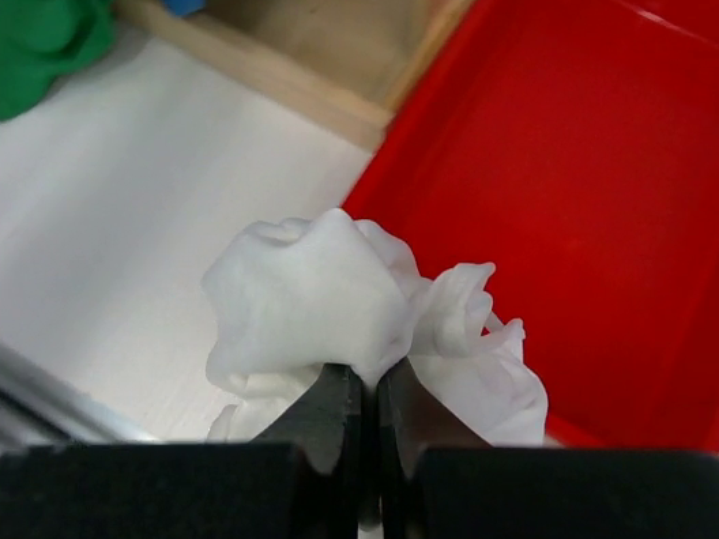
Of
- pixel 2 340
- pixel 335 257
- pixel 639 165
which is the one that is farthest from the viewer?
pixel 639 165

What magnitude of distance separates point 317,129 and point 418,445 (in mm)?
433

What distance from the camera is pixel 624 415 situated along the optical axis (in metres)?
0.397

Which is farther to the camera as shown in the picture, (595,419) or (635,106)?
(635,106)

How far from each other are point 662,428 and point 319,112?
0.366 m

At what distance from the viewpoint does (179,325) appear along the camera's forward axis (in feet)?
1.400

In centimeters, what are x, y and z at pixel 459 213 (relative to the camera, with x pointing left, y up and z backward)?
(-8.5, 4.8, -44.9)

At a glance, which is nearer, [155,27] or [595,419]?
[595,419]

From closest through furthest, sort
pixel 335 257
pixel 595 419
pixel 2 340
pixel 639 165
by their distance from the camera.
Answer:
pixel 335 257 < pixel 595 419 < pixel 2 340 < pixel 639 165

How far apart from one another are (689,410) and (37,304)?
498 millimetres

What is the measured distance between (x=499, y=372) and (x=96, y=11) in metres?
0.439

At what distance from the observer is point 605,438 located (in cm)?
39.1

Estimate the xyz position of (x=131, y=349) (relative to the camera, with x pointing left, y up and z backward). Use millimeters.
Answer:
(179, -63, -422)

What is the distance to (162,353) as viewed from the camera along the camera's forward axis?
420 mm

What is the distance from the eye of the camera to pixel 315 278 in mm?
132

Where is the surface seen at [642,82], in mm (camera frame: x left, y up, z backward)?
(-262, 174, -486)

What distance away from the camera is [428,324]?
0.147m

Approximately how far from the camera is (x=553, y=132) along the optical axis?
1.548 feet

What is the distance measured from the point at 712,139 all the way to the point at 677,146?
0.035 meters

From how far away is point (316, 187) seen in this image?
1.520 feet

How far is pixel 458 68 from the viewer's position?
428mm

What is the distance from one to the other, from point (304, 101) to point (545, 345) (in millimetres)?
283
